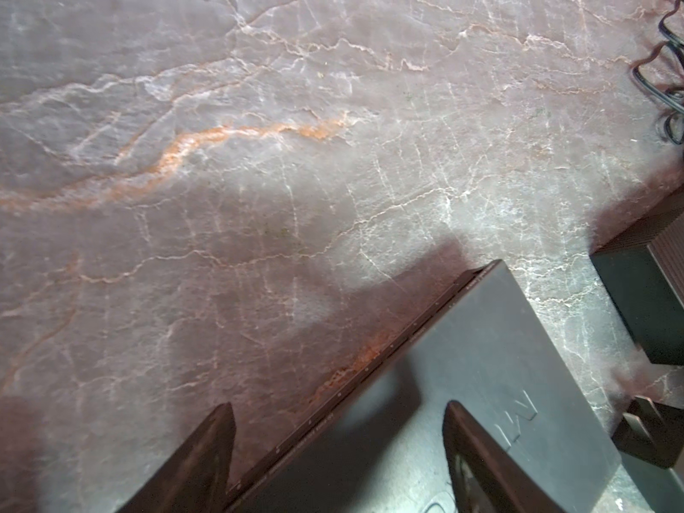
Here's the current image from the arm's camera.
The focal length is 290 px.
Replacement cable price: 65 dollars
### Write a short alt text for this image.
A gripper hovers above a dark box on a veined stone-look surface.

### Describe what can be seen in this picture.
Two dark gripper fingers reach over a large, flat black box on a veined, marble-like surface, with smaller dark objects and a coiled black cable at the right.

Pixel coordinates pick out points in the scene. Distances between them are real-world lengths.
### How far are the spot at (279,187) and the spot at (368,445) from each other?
0.099 m.

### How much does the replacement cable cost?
The replacement cable costs 65 dollars.

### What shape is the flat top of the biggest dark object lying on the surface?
Rectangular

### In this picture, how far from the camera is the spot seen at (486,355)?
0.117 m.

